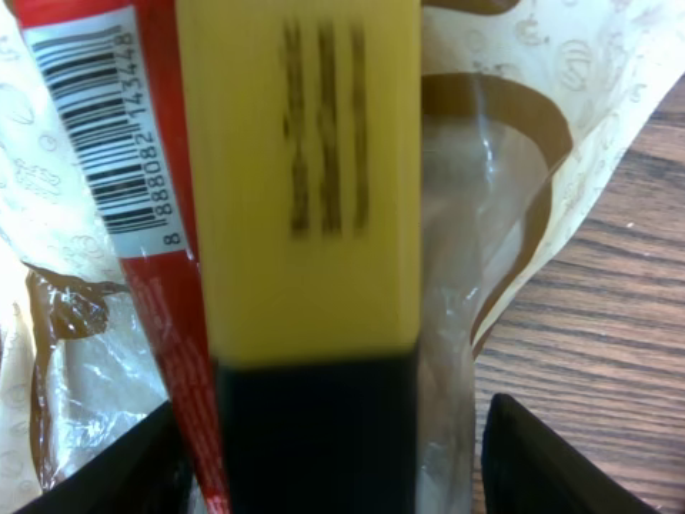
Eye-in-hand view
**Question:** Would the point at (213, 434) be farther from the viewpoint than the point at (664, 290)? Answer yes or no.
**Answer:** No.

**Question:** The point at (628, 112) is further than the point at (304, 132) by how much, in mm?
**Answer:** 34

**Question:** I want to know how far the point at (114, 427) is from the camera. Measure in mm.
**Answer:** 98

**Question:** i need the depth for the point at (146, 156)
Measure in mm.
**Answer:** 63

**Question:** At what distance from the camera does the point at (14, 307) appear, in mm?
**Answer:** 100

**Question:** What's the spatial distance between the point at (213, 434) and the point at (146, 156), in mm?
**Answer:** 44

**Question:** What's the length of the vector from the point at (304, 132) to the point at (664, 290), in mm?
**Answer:** 94

